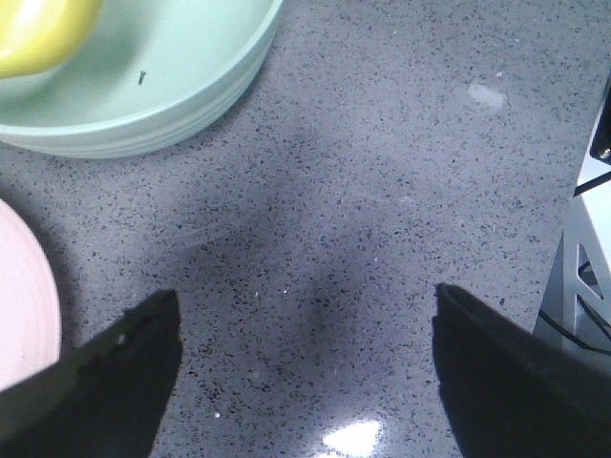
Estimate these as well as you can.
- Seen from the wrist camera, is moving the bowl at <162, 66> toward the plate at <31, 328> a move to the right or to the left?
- Left
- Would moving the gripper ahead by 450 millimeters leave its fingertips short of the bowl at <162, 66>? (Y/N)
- N
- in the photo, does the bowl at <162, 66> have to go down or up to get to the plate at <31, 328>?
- Down
